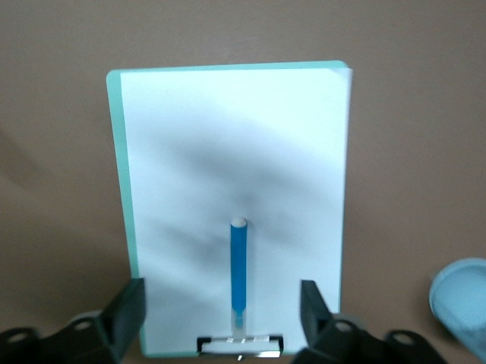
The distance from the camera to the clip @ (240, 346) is 0.323 meters.
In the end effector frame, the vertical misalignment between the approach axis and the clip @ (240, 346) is 0.139 meters down.
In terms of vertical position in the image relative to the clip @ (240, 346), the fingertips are further up.
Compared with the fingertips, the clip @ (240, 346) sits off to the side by 0.007 meters right.
